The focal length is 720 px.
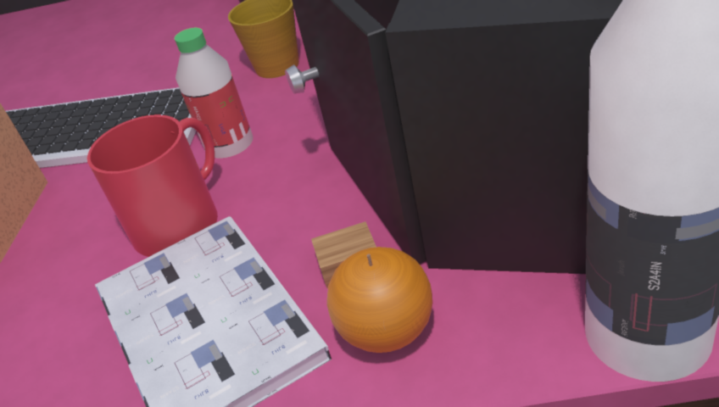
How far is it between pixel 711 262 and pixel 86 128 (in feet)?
2.390

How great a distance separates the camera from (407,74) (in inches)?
19.43

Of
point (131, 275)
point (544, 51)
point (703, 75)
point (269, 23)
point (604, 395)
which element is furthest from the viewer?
point (269, 23)

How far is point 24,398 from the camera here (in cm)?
59.4

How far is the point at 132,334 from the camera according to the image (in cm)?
60.2

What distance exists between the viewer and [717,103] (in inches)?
13.81

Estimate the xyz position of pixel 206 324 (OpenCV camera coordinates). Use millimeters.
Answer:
(-127, 100, 594)

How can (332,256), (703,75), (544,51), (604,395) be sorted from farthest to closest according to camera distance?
(332,256) → (604,395) → (544,51) → (703,75)

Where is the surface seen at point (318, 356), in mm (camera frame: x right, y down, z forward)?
(-32, 119, 557)

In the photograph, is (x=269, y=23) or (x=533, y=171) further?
(x=269, y=23)

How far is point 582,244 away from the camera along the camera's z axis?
0.561 meters

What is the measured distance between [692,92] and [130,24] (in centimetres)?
99.6

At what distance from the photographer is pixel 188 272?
0.647 metres

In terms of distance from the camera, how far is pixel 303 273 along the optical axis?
644mm

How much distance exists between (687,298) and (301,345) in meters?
0.278

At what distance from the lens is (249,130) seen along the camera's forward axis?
32.28 inches

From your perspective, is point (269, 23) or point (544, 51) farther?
point (269, 23)

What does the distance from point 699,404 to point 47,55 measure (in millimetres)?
1255

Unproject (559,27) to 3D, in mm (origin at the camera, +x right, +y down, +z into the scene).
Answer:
(124, -110, 446)

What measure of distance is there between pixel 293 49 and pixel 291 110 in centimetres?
10.5

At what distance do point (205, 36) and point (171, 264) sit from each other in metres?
0.514

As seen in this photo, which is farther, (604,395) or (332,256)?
(332,256)

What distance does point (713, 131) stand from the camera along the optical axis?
0.361m
